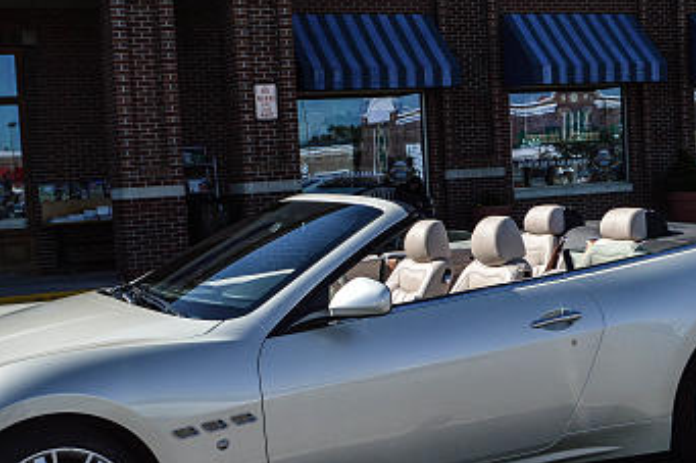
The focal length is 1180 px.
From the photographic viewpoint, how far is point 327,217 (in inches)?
203

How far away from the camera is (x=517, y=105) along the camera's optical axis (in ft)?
67.5

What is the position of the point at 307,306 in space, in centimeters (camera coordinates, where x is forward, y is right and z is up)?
(451, -16, -29)

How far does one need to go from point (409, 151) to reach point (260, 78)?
419cm

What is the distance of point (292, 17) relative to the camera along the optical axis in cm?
1816

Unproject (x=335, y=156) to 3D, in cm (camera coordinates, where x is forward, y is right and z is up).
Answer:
(1937, -21, 124)

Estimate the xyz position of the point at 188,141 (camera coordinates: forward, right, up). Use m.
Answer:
(17.98, -2.44, 1.37)

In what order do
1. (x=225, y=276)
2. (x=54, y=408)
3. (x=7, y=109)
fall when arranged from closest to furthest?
(x=54, y=408) → (x=225, y=276) → (x=7, y=109)

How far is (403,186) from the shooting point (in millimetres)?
19291

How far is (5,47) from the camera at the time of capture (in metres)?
17.3

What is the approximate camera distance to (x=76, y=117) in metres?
17.8

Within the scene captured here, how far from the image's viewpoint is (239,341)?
14.3 ft

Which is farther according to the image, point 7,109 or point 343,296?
point 7,109

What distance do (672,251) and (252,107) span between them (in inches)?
445

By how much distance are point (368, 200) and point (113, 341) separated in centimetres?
137

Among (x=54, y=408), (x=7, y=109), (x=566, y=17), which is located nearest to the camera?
(x=54, y=408)

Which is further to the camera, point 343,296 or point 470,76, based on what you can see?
point 470,76

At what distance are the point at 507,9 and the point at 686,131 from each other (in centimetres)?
414

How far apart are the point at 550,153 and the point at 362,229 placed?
53.9 ft

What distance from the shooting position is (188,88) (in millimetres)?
18063

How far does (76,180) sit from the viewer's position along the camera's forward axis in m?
17.8

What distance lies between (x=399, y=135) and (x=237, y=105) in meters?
4.17

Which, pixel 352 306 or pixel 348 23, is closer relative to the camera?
pixel 352 306
